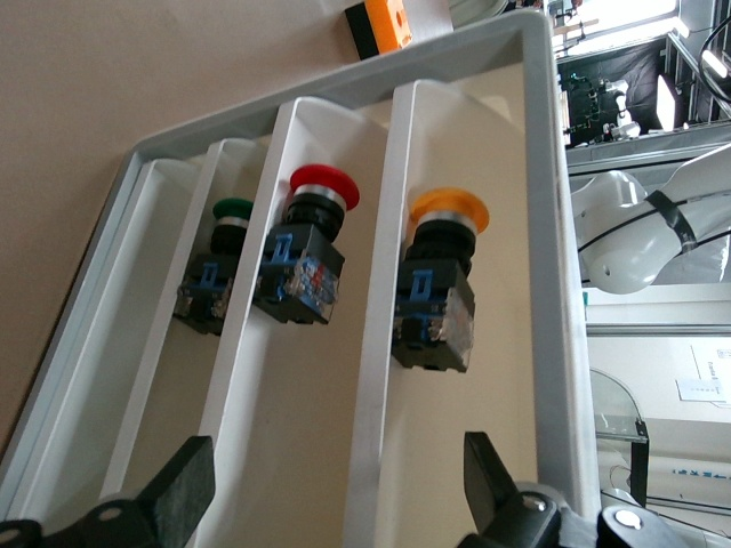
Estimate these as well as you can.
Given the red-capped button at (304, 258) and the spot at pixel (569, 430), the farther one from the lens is the red-capped button at (304, 258).
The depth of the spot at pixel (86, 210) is 0.290 metres.
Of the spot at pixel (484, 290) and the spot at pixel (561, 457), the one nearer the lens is the spot at pixel (561, 457).
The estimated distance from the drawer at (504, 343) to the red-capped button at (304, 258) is 0.096 metres.
